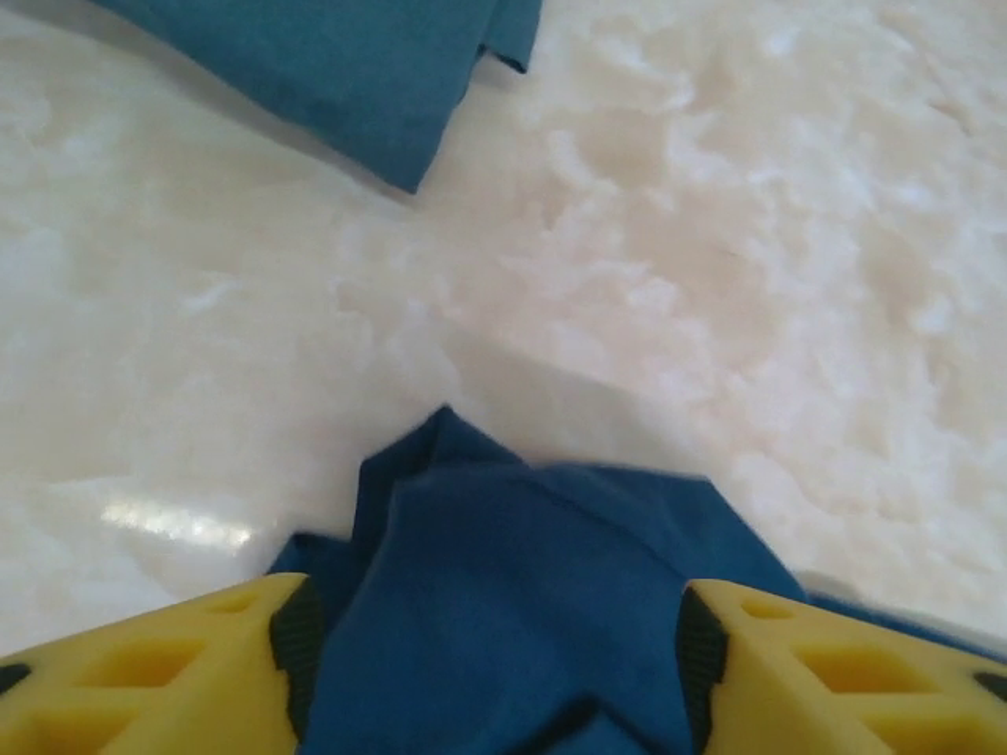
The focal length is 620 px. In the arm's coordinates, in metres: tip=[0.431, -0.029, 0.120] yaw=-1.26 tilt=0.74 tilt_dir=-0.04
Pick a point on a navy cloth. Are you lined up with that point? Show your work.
Navy cloth: at (372, 74)
Going straight down, the gripper lands at: (422, 578)
Gap right in the image: about -0.019 m
Gap up in the image: about 0.141 m
Image right, in the arm's axes = (cos(yaw), sin(yaw)) = (cos(-1.26), sin(-1.26)) = (0.306, -0.952)
Image up, in the arm's axes = (-sin(yaw), cos(yaw)) = (0.952, 0.306)
Move = gap right * image right + gap up * image up = -0.019 * (0.306, -0.952) + 0.141 * (0.952, 0.306) = (0.128, 0.061) m
New position = tip + move = (0.431, -0.029) + (0.128, 0.061) = (0.559, 0.032) m
Length of the move = sqrt(0.128^2 + 0.061^2) = 0.142 m
Lined up (within 0.02 m)? 0.142 >= 0.02, so no
